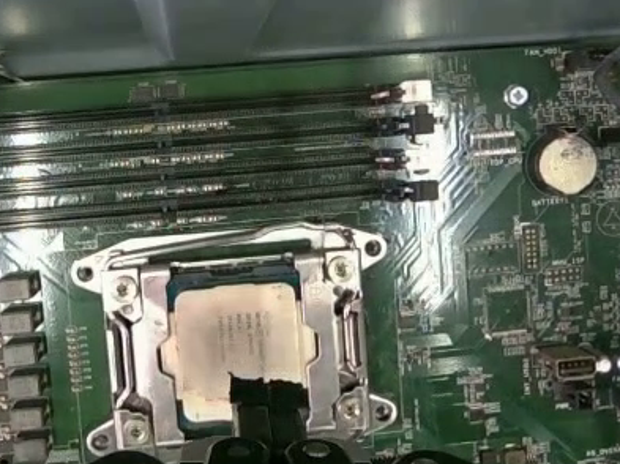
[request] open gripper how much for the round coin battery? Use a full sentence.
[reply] Width-wise, the round coin battery comes in at 2.3 cm.
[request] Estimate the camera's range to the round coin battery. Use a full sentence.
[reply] From the lens, the round coin battery is about 20.6 cm away.
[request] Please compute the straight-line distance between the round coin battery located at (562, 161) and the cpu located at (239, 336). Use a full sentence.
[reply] Measured in 3D, the distance from the round coin battery to the cpu is 12.1 cm.
